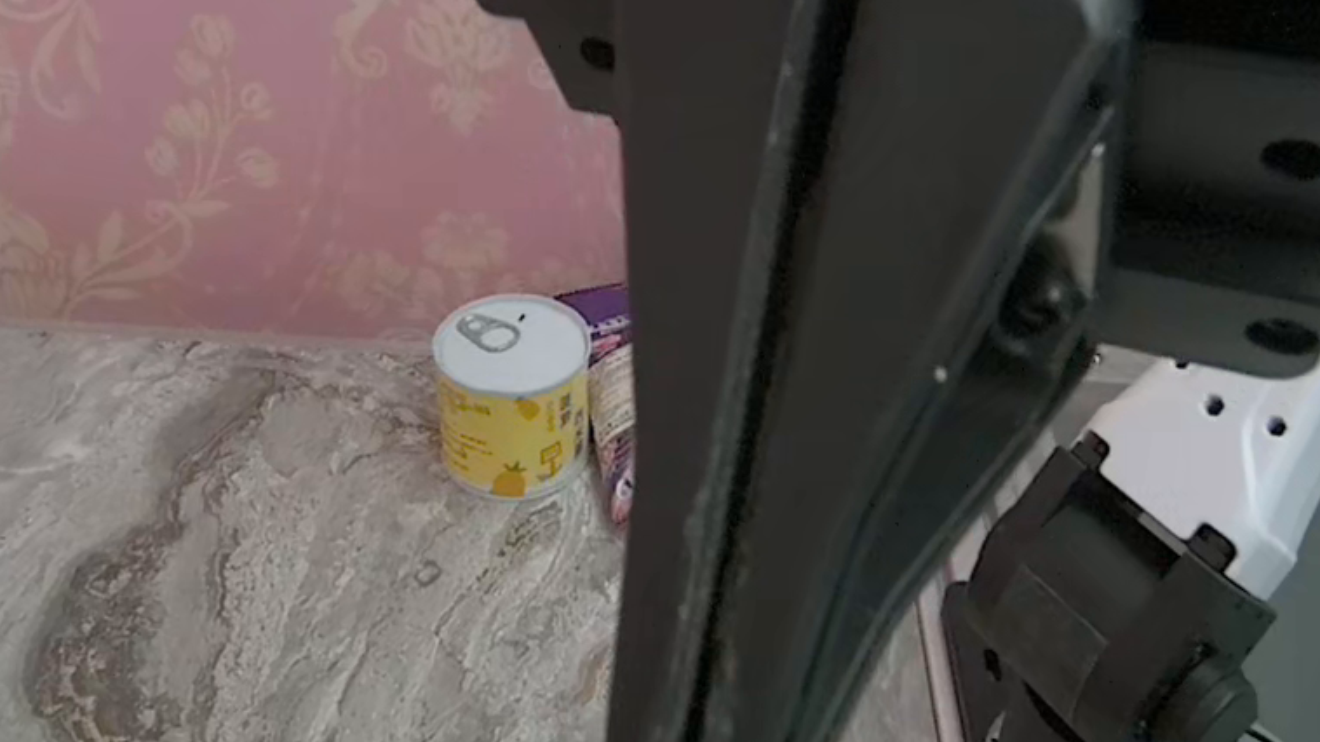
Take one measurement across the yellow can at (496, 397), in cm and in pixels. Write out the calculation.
True size ≈ 6.8 cm
Opposite edges: (439, 397), (585, 397)
Size in pixels = 585 - 439 = 146 px
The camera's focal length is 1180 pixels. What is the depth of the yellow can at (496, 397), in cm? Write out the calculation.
Depth = focal length · true size / size in pixels = 1180 · 6.8 / 146 = 55.0 cm
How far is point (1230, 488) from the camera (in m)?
0.355
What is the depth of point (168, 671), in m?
0.481
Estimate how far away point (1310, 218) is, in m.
0.129
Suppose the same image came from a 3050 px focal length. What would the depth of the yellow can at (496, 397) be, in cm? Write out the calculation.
Depth = focal length · true size / size in pixels = 3050 · 6.8 / 146 = 142.1 cm
